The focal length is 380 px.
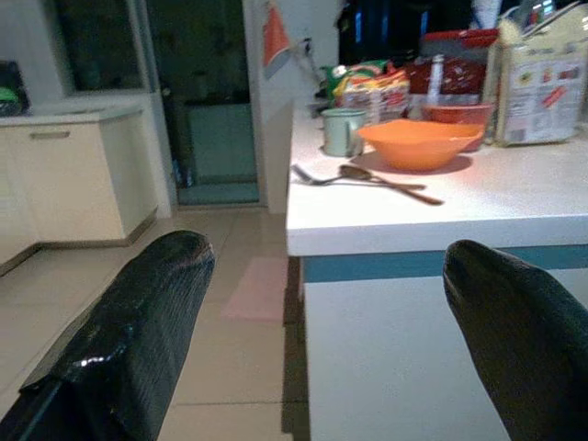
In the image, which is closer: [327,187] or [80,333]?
[80,333]

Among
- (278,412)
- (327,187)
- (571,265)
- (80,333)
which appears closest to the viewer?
(80,333)

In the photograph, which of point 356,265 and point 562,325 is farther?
point 356,265

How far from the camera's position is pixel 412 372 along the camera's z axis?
1.631 feet

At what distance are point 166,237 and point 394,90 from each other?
0.76 m

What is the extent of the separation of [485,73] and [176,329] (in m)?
0.83

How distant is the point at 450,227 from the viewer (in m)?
0.40

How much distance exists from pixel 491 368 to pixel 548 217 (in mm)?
383

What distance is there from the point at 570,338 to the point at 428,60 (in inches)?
32.33

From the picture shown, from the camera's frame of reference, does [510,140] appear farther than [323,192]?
Yes

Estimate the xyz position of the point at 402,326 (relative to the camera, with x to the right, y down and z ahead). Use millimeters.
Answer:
(130, 132, 466)

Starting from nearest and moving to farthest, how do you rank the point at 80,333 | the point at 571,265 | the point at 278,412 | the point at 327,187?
1. the point at 80,333
2. the point at 571,265
3. the point at 327,187
4. the point at 278,412

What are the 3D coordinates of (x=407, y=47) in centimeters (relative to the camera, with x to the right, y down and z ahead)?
(25.6, -40.9, 87.5)

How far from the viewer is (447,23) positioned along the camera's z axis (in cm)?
85.2

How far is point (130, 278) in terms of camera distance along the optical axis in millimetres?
72

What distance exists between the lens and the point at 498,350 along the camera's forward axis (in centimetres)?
7.8

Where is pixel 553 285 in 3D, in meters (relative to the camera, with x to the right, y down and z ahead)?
(0.049, 0.012, 0.071)

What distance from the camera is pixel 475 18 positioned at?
87.1cm

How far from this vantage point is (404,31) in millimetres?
863

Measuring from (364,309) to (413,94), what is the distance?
20.25 inches

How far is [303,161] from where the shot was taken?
680 mm

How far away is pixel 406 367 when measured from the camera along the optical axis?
49.3cm

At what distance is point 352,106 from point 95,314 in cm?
75.7
